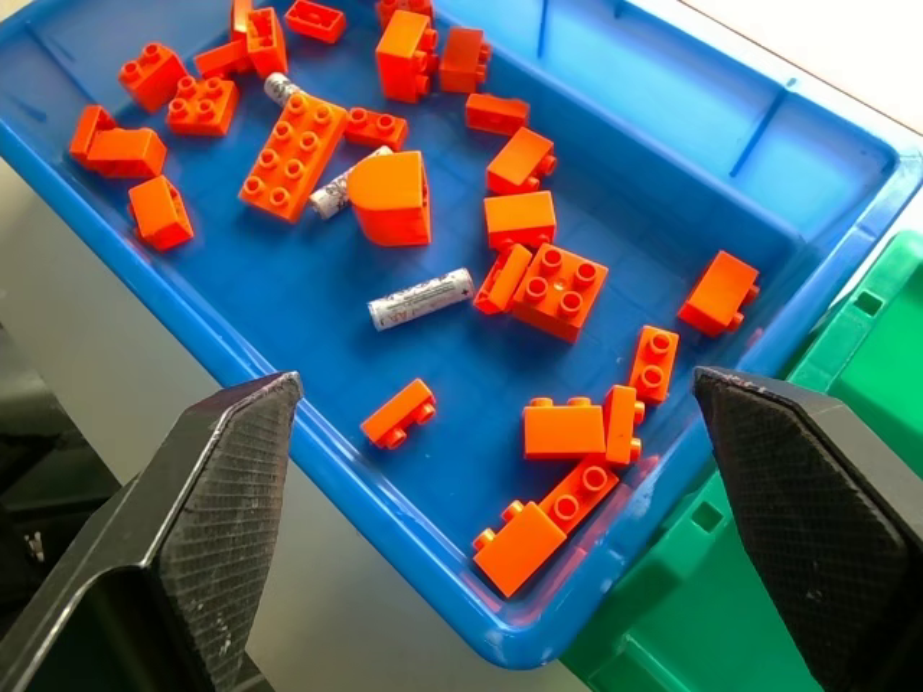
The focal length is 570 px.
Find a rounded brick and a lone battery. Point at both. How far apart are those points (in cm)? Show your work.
Rounded brick: at (390, 198), depth ≈ 24.3 cm
Lone battery: at (420, 297), depth ≈ 24.5 cm
Difference in the image plane ≈ 4.4 cm
Depth difference = 24.5 - 24.3 = 0.2 cm
Distance = sqrt(difference in the image plane^2 + depth difference^2) = sqrt(4.4^2 + 0.2^2) = 4.4 cm
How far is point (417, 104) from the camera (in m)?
0.29
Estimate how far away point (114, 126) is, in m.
0.30
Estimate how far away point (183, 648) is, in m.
0.06
